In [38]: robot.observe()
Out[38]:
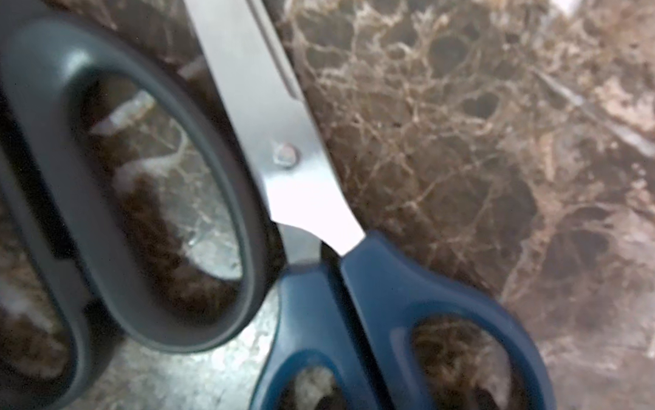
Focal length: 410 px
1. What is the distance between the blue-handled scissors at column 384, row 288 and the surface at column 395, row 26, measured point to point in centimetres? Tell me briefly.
I'd say 5.0 centimetres.
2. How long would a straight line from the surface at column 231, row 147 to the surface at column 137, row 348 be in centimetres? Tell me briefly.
roughly 5.2 centimetres
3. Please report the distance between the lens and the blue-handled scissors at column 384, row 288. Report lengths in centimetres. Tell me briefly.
About 8.4 centimetres from the camera.
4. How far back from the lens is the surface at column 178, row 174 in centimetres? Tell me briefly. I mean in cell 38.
The depth is 9.4 centimetres.
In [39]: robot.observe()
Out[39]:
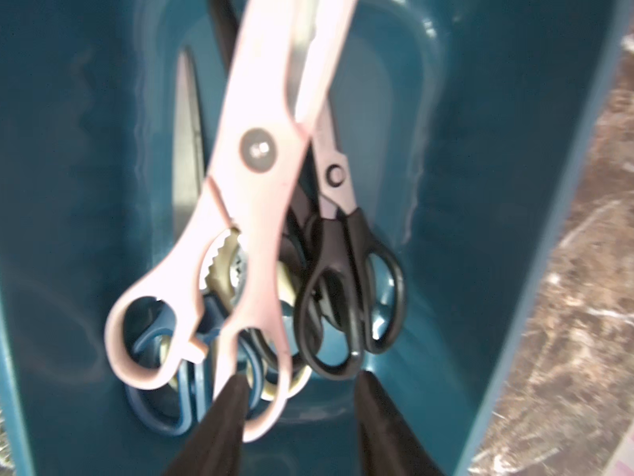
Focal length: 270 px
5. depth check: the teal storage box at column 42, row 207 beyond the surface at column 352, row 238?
No
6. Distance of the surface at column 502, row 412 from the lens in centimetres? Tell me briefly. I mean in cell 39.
Around 21.2 centimetres.
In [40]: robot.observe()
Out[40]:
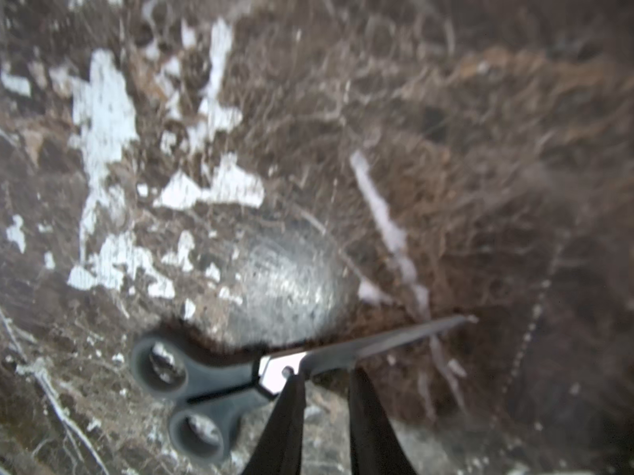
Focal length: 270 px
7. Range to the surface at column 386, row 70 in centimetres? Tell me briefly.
It's roughly 7.4 centimetres from the lens.
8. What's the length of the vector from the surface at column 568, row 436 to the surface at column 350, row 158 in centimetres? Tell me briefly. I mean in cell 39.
Straight line: 28.1 centimetres.
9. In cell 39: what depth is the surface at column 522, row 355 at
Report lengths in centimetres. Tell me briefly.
It's about 20.0 centimetres away.
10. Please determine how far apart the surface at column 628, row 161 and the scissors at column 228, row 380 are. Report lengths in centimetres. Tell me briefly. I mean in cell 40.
Best guess: 14.2 centimetres.
